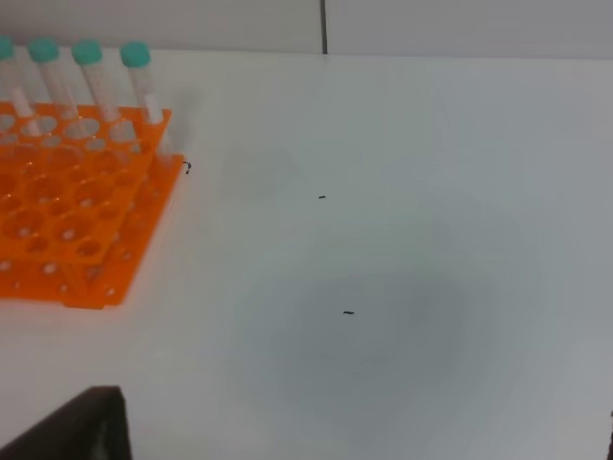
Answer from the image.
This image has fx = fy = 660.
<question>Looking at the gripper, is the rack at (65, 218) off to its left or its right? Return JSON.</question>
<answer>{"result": "left"}</answer>
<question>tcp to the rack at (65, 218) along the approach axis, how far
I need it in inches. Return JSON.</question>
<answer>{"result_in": 13.1}</answer>
